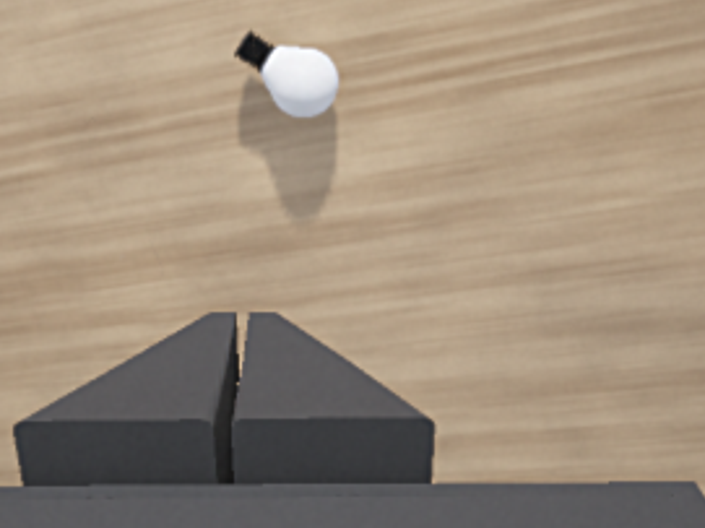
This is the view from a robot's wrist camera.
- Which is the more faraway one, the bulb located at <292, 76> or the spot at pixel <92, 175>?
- the spot at pixel <92, 175>
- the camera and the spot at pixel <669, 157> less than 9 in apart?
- no
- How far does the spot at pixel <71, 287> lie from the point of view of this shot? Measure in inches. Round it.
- 16 in
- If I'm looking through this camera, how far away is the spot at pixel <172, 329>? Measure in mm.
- 420 mm
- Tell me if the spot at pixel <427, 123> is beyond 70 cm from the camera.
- no
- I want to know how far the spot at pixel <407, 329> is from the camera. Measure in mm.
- 408 mm
